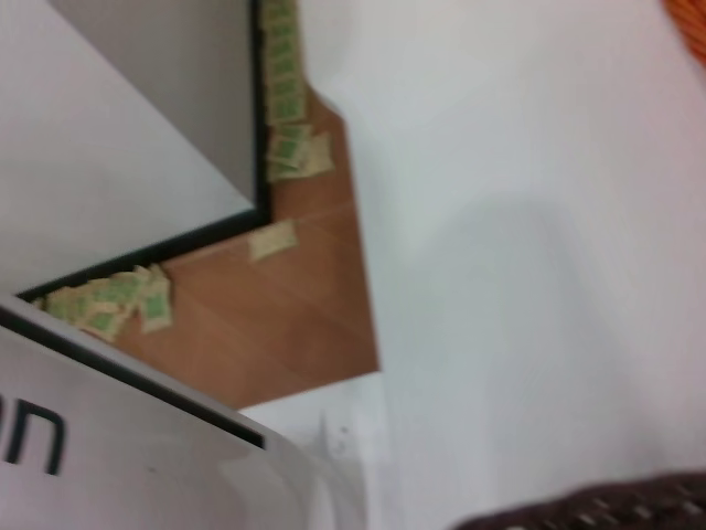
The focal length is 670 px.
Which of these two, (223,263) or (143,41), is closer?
(143,41)

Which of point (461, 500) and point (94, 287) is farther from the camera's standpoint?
point (94, 287)

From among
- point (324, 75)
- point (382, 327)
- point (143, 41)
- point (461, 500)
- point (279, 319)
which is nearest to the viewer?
point (461, 500)

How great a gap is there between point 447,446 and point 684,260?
0.134m

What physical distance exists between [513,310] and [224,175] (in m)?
1.035

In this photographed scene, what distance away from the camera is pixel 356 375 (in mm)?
1203

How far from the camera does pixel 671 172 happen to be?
0.320 metres

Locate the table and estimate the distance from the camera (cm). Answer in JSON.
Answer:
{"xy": [530, 220], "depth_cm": 33.9}

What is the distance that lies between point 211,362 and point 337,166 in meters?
0.487

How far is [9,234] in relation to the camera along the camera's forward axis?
1.305m

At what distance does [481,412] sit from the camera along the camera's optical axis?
0.305 metres

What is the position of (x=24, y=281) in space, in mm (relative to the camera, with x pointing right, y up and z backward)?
(-729, -31, -1466)

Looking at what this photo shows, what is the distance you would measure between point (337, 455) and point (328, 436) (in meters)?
0.029

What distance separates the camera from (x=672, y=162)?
322 millimetres

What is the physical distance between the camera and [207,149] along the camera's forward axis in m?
1.244

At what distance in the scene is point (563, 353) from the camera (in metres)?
0.302

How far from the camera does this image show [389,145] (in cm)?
40.0

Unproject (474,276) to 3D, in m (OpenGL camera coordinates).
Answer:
(0.058, -0.005, -0.337)
